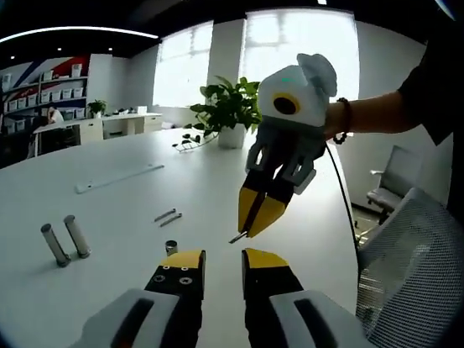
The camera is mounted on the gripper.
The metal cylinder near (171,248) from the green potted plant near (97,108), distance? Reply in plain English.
A straight line from the metal cylinder near (171,248) to the green potted plant near (97,108) would be 3.393 metres long.

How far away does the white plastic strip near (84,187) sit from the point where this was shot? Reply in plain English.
The depth at the white plastic strip near (84,187) is 0.362 metres.

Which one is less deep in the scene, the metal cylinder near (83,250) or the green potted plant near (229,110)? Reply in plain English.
Between the metal cylinder near (83,250) and the green potted plant near (229,110), the lens is nearest to the metal cylinder.

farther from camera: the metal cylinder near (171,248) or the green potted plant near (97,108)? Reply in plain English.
Between the green potted plant near (97,108) and the metal cylinder near (171,248), the one that lies farther from the camera is the green potted plant.

